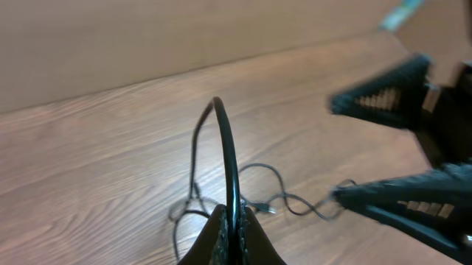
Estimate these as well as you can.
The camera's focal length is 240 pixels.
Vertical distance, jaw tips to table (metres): 0.416
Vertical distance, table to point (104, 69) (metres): 0.070
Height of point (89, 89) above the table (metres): 0.017
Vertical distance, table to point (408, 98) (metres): 0.382
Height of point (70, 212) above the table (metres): 0.000
